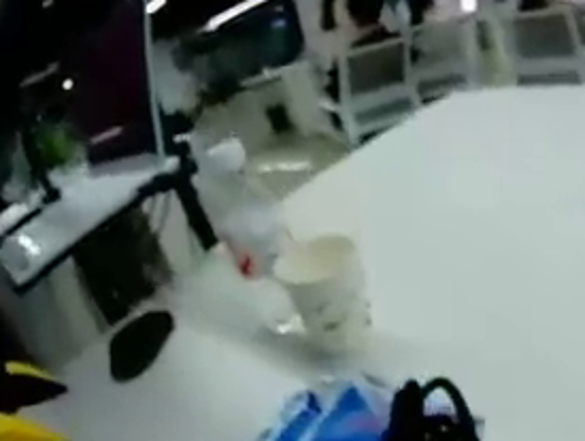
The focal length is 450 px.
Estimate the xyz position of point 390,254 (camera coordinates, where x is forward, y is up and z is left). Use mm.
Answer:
(479, -37, -105)

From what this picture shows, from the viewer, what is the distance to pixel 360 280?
0.34m

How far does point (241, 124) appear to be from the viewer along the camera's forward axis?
4452mm

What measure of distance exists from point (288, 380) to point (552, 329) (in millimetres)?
215

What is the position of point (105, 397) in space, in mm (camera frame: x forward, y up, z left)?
(430, -178, 210)

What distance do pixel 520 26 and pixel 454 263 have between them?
2.32 m

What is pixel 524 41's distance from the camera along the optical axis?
215.1 centimetres

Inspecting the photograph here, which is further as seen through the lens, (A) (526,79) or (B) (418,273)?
(A) (526,79)

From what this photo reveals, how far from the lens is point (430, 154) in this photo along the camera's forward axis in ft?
2.38

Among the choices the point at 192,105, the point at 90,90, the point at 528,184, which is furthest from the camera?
the point at 192,105

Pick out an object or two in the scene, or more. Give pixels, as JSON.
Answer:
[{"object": "cable", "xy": [428, 425]}]

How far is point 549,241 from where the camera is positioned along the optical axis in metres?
0.39

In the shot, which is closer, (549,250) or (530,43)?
(549,250)

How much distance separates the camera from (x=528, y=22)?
6.819 ft

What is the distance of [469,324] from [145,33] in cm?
51.4

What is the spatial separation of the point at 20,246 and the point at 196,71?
4376 millimetres

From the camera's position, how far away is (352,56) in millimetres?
2310

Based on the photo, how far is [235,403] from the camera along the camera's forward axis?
0.35 metres
